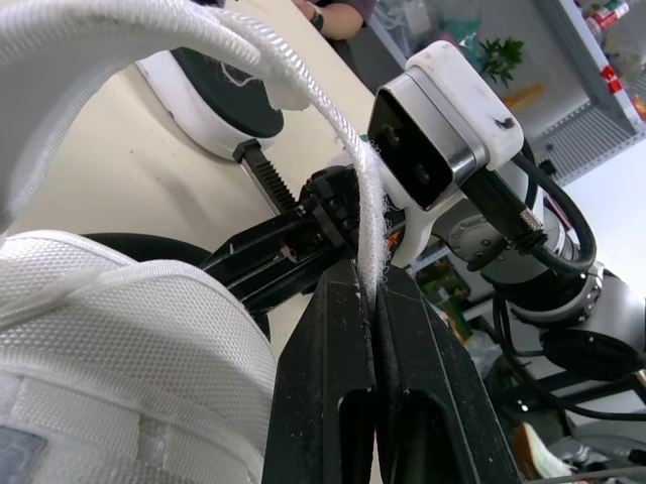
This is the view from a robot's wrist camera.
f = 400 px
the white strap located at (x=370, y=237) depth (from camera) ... 8.4 cm
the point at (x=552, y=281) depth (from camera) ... 24.6 cm
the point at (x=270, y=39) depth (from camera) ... 7.2 cm
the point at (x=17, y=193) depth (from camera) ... 9.0 cm
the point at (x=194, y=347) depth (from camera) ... 11.0 cm
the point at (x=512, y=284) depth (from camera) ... 25.6 cm
